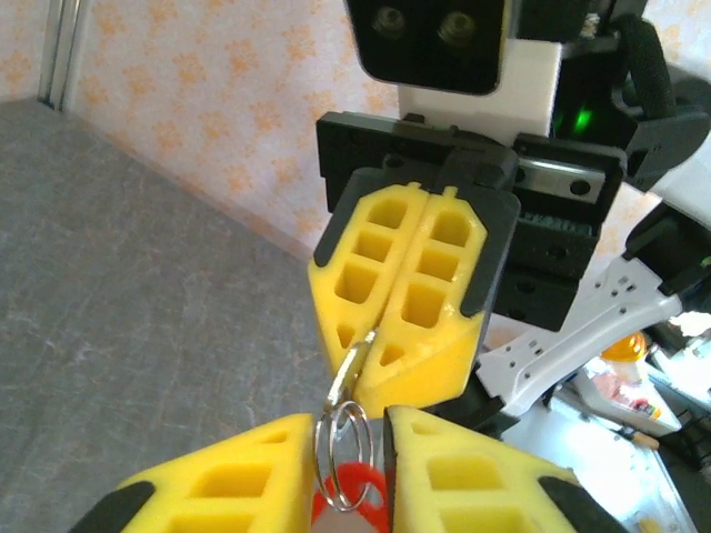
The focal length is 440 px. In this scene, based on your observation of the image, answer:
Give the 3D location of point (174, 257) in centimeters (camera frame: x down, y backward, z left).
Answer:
(-1.4, -59.4, 23.9)

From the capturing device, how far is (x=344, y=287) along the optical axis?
0.129 m

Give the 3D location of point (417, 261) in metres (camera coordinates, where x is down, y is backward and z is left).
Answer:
(-0.002, -0.122, -0.019)

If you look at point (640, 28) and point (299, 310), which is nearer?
point (640, 28)

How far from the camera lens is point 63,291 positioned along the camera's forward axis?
1.530ft

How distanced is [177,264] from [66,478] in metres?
0.296

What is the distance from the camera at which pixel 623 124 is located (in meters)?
0.195

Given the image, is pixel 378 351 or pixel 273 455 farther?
pixel 378 351

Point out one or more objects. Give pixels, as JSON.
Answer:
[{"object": "red key", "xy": [353, 495]}]

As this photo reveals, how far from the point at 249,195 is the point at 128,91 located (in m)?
0.264

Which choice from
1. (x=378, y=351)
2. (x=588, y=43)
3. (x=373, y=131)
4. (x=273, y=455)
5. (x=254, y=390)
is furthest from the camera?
(x=254, y=390)

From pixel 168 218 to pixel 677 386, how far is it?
1.326 m

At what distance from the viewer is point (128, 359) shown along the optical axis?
17.63 inches

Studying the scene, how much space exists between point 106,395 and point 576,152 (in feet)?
1.423

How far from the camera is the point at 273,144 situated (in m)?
0.735

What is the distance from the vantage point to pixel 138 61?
70.9 cm

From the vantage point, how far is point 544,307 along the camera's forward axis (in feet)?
0.537

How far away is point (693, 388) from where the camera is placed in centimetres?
120.2
